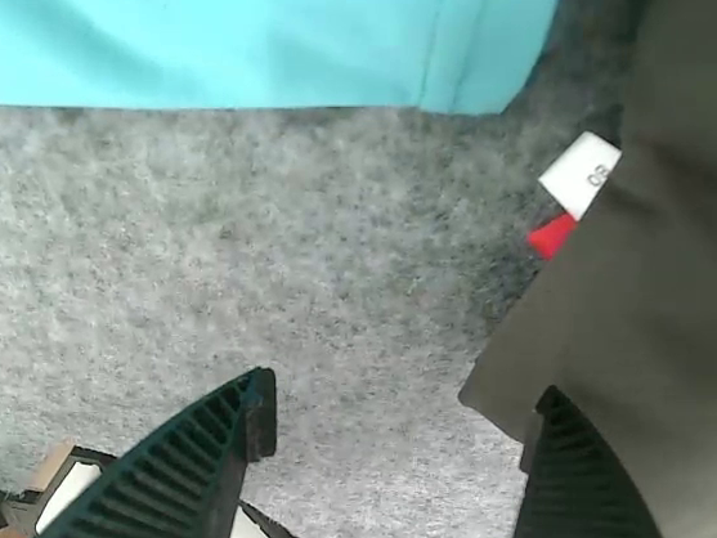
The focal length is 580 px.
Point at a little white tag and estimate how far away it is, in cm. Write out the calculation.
Position in the image: (576, 176)
Edges: (565, 153), (600, 187)
Apparent size = √((600 - 565)² + (187 - 153)²) = 49 px
Actual size ≈ 1.0 cm
Distance from the camera = focal length · actual size / apparent size = 580 · 1.0 / 49 = 11.8 cm
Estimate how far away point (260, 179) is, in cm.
15.0
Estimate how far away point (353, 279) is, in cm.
16.6
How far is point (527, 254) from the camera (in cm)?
15.2
